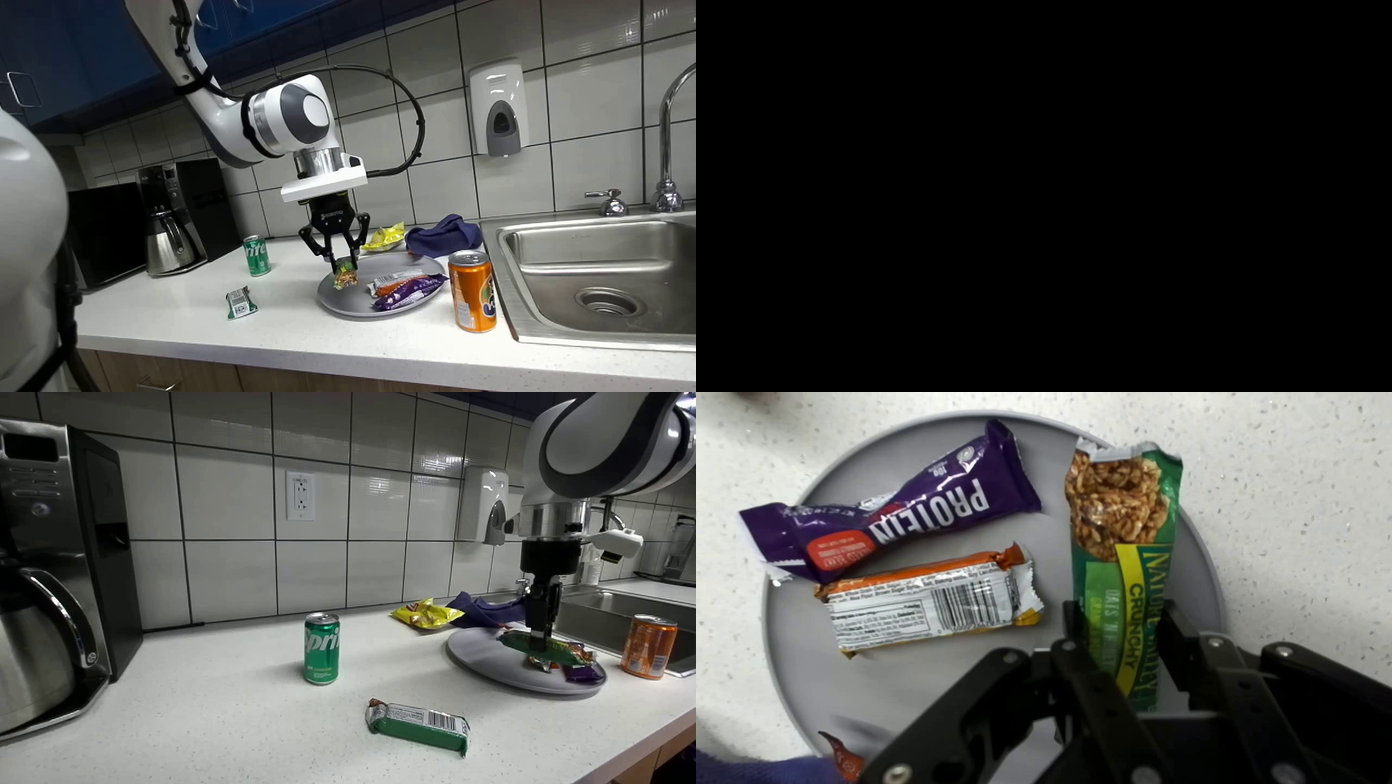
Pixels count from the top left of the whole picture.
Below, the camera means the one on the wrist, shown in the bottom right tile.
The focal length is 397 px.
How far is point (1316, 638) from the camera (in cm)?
23.9
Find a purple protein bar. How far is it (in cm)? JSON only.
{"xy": [929, 509], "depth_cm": 19.2}
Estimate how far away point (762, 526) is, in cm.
19.8
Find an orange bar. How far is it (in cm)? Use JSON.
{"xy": [929, 607], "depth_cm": 20.7}
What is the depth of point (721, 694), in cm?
26.1
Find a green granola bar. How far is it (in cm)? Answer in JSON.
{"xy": [1122, 509], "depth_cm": 14.2}
